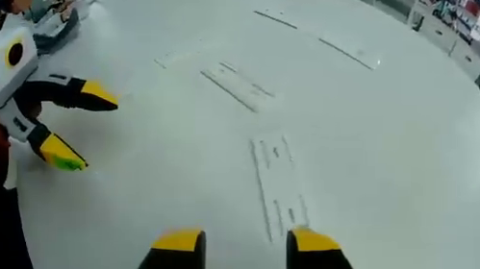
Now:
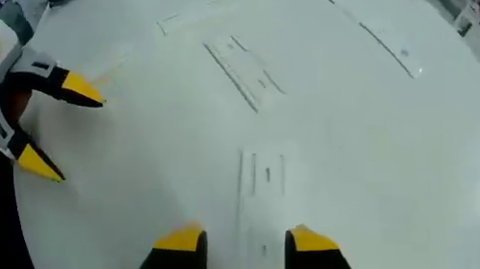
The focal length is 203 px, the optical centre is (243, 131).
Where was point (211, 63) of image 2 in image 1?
[209, 84]
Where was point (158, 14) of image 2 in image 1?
[152, 54]
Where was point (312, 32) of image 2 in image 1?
[283, 52]
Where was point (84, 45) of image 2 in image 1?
hidden
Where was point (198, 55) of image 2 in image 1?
[197, 79]
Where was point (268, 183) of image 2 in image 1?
[279, 161]
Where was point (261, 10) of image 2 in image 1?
[239, 41]
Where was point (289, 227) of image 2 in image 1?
[306, 192]
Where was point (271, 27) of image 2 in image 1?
[250, 53]
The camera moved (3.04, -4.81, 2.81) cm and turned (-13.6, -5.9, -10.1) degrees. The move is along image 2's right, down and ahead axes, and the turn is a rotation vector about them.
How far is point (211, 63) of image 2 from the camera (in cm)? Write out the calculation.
In image 1: (209, 84)
Lens distortion: small
Without the rotation = (209, 84) rotated by (13.6, 5.9, 10.1) degrees = (242, 26)
Parallax in y = 26 - 63 = -37 px
Pixels from centre = 26 - 131 = -105 px
Depth = (focal length × move down - pixels from centre × move ahead) / parallax = (203 × (-4.81) - (-105) × 2.81) / (-37) = (-976.43 - (-295.05)) / (-37) = -681.38 / (-37) = 18.4 cm
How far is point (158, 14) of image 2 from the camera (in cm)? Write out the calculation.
In image 1: (152, 54)
Lens distortion: too large to triangulate
Estimated depth ≈ 22.8 cm
